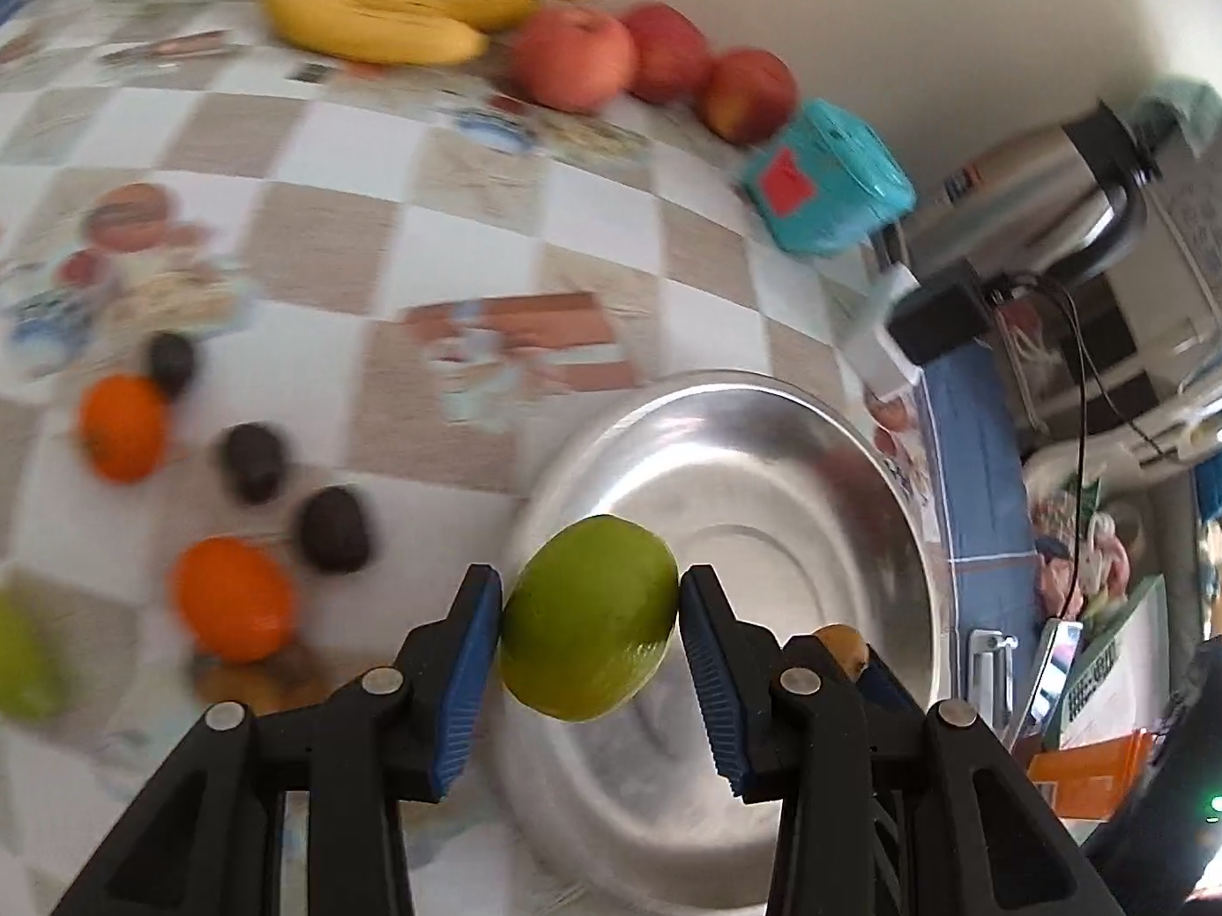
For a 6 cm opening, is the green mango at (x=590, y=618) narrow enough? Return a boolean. True
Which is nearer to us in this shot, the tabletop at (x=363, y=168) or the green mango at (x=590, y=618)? The green mango.
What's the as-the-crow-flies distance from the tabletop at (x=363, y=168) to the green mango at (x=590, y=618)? 22.4 cm.
